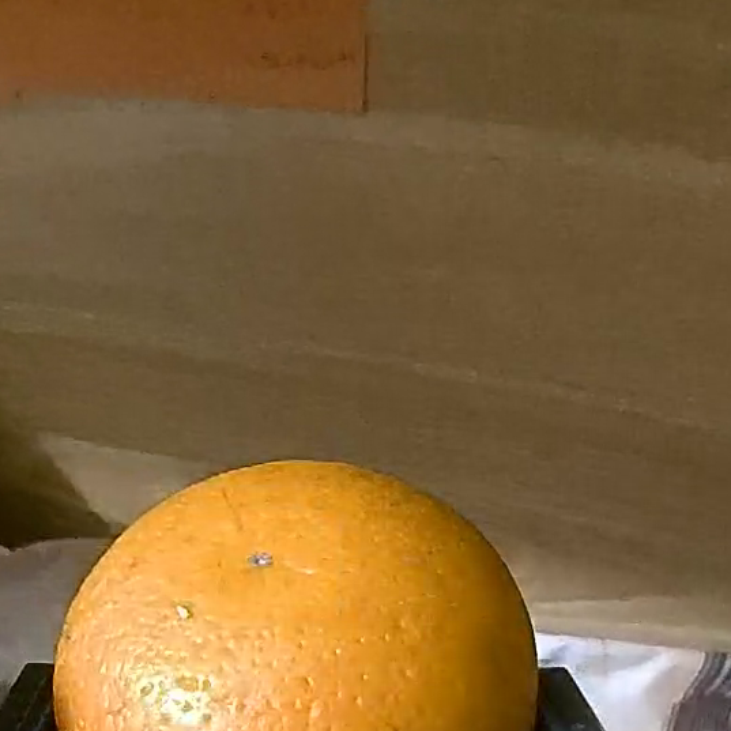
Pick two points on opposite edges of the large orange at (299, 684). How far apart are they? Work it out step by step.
Physical span ≈ 5.9 cm
Opposite edges: (55, 684), (535, 684)
Span in pixels = 535 − 55 = 480 px
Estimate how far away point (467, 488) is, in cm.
28.3
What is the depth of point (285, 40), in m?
0.221
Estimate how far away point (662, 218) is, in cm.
21.4
